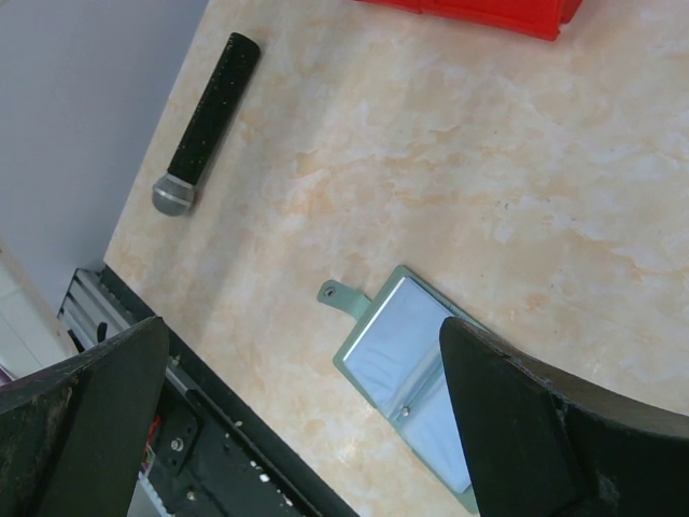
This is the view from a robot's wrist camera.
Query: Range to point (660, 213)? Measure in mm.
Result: 296 millimetres or so.
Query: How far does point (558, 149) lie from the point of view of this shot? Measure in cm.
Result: Point (558, 149) sits about 33.9 centimetres away.
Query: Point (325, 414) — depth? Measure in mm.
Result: Estimated at 403 millimetres.
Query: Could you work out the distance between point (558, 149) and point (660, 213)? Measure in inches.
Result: Around 3.1 inches.
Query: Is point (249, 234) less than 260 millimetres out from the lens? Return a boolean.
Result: False
